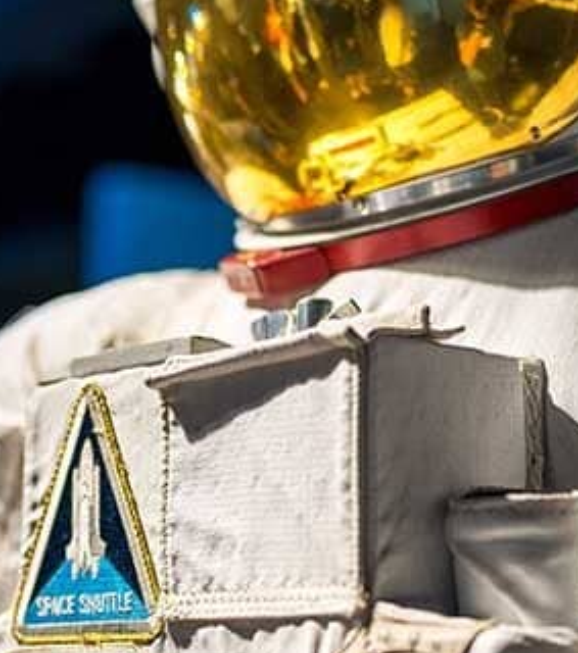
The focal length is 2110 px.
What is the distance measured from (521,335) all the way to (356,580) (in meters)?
0.18

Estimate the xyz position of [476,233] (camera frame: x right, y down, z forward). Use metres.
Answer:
(0.10, -0.05, 1.08)

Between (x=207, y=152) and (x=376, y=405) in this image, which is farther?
(x=207, y=152)

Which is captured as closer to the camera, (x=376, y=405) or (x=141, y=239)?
(x=376, y=405)

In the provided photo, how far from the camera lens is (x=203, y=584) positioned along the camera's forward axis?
39.1 inches

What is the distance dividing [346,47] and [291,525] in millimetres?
269

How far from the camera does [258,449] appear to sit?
97cm

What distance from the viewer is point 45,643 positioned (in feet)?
3.59

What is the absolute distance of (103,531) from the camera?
1.07 metres

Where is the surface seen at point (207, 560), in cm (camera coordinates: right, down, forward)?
(-4, 11, 99)

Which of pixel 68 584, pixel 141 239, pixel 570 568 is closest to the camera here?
pixel 570 568

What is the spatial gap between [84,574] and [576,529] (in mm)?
286

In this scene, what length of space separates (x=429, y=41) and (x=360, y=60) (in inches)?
1.6

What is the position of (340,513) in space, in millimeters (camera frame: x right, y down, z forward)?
(22, 82, 925)

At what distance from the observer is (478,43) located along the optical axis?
1.05 metres

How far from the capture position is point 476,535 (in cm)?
92

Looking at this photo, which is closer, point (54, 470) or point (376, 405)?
point (376, 405)

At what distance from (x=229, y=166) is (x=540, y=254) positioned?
202 mm

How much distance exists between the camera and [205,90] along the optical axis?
117cm

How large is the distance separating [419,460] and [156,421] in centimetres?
17

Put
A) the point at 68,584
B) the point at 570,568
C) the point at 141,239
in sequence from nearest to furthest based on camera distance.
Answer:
the point at 570,568 < the point at 68,584 < the point at 141,239

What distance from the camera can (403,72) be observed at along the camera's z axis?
1068mm

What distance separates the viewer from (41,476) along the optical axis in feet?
3.69
